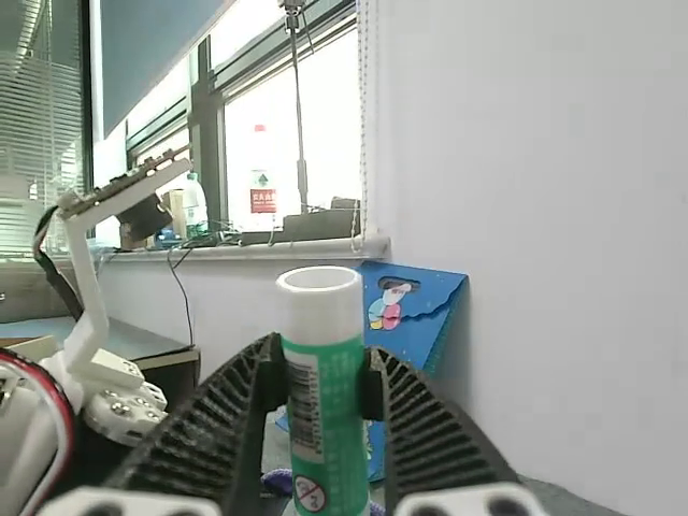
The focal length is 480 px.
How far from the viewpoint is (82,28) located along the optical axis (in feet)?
6.882

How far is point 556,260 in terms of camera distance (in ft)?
1.639

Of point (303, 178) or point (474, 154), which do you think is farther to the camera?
point (303, 178)

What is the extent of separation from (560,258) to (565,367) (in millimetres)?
111

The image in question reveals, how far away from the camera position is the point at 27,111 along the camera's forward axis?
1989 millimetres

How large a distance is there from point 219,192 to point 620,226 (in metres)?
1.018

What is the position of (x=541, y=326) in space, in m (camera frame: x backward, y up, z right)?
(-0.514, -0.072, 0.198)

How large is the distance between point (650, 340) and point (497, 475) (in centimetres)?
43.0

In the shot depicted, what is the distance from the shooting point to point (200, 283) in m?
1.133

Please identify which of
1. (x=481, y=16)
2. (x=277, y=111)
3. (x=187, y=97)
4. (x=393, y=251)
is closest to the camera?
(x=481, y=16)

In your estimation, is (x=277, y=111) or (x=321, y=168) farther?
(x=277, y=111)

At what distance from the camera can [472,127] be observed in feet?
1.876

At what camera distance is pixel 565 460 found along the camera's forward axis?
49.9 centimetres

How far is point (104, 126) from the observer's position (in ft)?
6.411

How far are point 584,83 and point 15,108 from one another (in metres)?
2.228

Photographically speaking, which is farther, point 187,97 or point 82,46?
point 82,46

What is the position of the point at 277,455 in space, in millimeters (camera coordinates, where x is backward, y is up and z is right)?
(-595, -241, -93)

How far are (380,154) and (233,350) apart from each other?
21.72 inches

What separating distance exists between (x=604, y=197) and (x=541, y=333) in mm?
153

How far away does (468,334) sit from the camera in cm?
58.7

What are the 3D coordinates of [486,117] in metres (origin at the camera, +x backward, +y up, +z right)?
(-0.558, 0.162, 0.152)

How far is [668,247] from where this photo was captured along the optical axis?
0.422m

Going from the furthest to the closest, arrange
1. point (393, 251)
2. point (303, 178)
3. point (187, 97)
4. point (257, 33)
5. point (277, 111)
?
point (187, 97), point (257, 33), point (277, 111), point (303, 178), point (393, 251)
